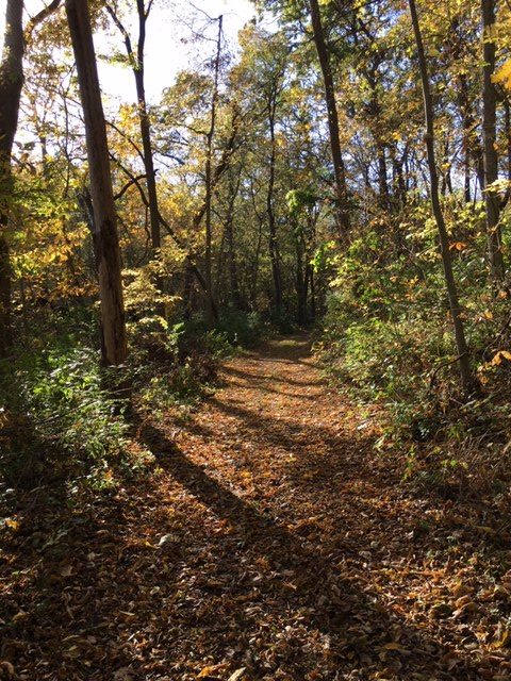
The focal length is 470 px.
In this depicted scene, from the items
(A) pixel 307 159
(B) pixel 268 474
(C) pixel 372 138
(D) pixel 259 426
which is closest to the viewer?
(B) pixel 268 474

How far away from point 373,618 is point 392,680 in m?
0.52

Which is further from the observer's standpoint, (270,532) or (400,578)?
(270,532)

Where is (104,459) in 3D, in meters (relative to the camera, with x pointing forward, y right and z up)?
(5.42, -1.73, -1.36)

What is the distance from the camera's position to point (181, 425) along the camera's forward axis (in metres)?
7.66

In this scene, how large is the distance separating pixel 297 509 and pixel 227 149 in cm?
1764

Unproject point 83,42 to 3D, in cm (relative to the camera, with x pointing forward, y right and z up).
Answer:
(625, -228, 396)

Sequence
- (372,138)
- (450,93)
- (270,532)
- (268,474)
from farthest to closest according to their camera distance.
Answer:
1. (372,138)
2. (450,93)
3. (268,474)
4. (270,532)

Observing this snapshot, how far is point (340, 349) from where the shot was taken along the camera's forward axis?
1130 cm

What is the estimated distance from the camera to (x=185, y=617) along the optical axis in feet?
10.9

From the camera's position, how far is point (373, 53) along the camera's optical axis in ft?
44.5

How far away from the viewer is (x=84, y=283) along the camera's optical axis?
50.2 ft

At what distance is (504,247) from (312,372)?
647 cm

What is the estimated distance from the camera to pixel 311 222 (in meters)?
26.5

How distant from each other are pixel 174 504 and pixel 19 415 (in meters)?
1.93

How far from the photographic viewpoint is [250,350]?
18375 mm

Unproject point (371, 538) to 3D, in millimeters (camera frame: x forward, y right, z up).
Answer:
(4148, 1015, -1745)

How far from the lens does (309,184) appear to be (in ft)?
61.6

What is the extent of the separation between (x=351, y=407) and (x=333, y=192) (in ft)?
23.4

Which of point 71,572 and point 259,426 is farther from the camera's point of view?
point 259,426

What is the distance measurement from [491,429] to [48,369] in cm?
632

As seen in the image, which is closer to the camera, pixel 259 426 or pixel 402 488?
pixel 402 488

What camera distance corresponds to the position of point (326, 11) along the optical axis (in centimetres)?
1377
